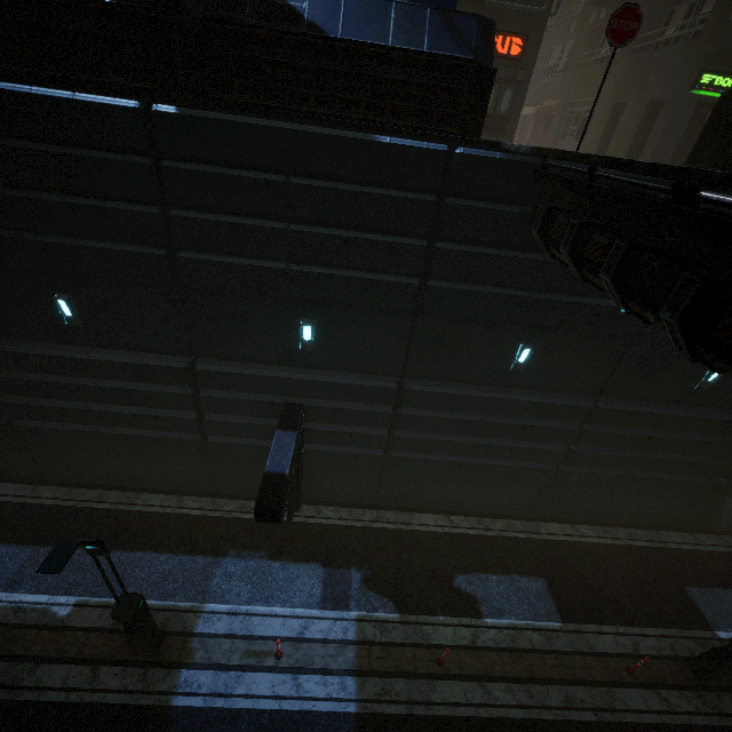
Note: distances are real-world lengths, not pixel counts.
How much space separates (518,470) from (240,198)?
11.7 meters

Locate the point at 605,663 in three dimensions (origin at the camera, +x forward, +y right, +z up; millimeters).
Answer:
(10562, 6915, -8599)

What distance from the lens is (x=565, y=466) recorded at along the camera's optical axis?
498 inches

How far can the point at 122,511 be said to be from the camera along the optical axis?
1266 centimetres

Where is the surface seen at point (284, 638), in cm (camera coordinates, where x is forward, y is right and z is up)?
(1019, -228, -759)

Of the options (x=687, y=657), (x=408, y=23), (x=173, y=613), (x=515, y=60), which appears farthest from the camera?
(x=515, y=60)

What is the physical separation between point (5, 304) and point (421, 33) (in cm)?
1164

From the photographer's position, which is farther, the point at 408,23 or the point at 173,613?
the point at 173,613

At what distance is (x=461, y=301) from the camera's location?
360 inches

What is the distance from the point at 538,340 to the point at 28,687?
15346mm

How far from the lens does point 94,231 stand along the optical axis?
8219mm

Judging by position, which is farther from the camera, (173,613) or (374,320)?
(173,613)

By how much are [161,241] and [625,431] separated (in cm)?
1422

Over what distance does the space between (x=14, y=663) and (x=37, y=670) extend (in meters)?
0.64

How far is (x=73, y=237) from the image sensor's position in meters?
8.48

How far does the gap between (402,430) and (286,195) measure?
756cm

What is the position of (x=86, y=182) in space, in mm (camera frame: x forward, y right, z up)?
(7672, -5862, 3848)

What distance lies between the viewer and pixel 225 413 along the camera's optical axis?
11180mm

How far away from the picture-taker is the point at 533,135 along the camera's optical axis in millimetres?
29469

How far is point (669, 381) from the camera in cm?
1079

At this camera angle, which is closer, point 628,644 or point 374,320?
point 374,320

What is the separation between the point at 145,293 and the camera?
9.26m

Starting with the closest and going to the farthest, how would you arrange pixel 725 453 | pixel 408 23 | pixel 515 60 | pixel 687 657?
pixel 408 23 < pixel 687 657 < pixel 725 453 < pixel 515 60
